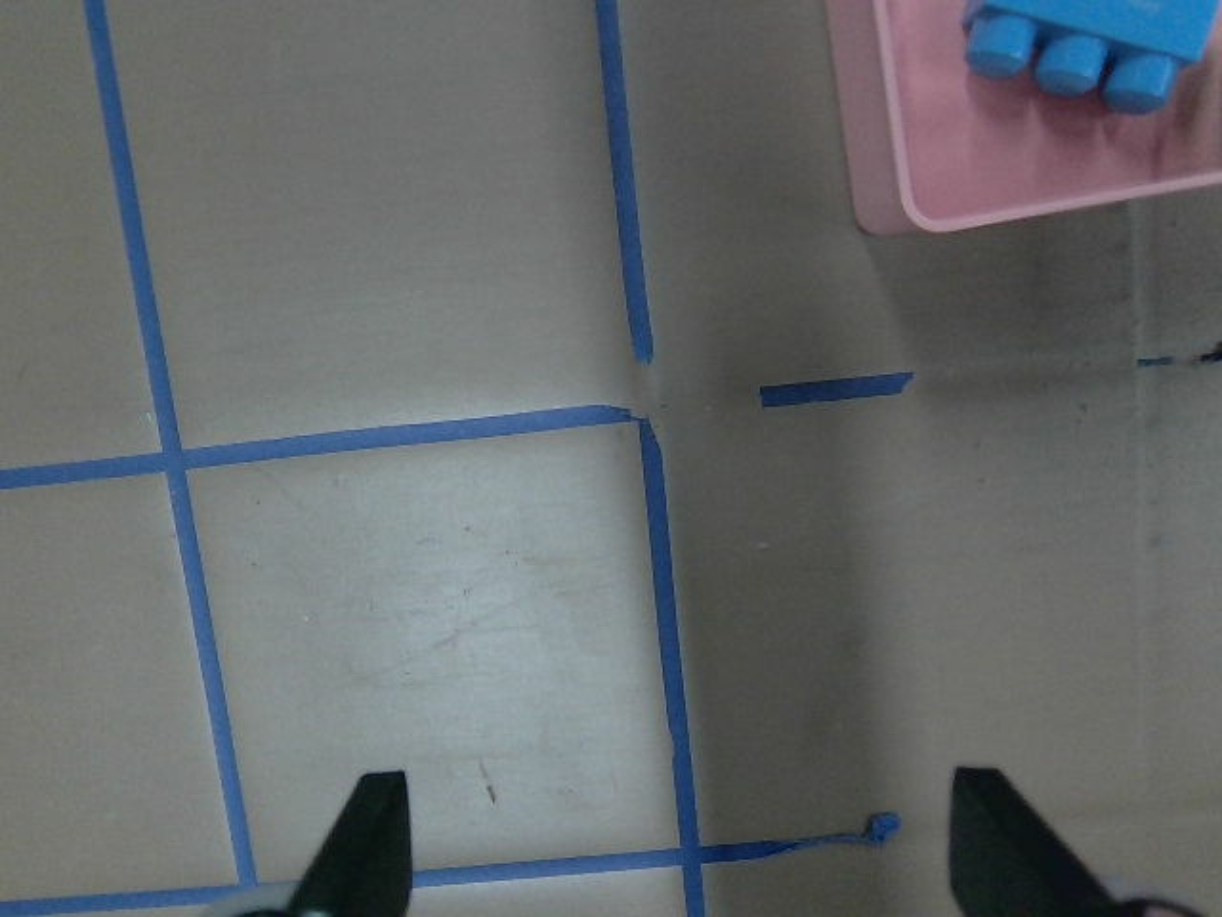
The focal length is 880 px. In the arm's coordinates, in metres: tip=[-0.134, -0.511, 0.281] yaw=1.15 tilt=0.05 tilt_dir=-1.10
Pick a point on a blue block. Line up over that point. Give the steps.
Blue block: pixel (1070, 41)
Where the gripper would land: (658, 494)
Error right in the picture ≈ 0.152 m
Error up in the picture ≈ 0.187 m
Picture right, in the arm's axes = (cos(yaw), sin(yaw)) = (cos(1.15), sin(1.15)) = (0.408, 0.913)
Picture up, in the arm's axes = (-sin(yaw), cos(yaw)) = (-0.913, 0.408)
Move = error right * picture right + error up * picture up = 0.152 * (0.408, 0.913) + 0.187 * (-0.913, 0.408) = (-0.109, 0.215) m
Target = tip + move = (-0.134, -0.511) + (-0.109, 0.215) = (-0.243, -0.296) m
Length of the move = sqrt((-0.109)^2 + 0.215^2) = 0.241 m
Lined up before moving (within 0.02 m)? 0.241 >= 0.02, so no
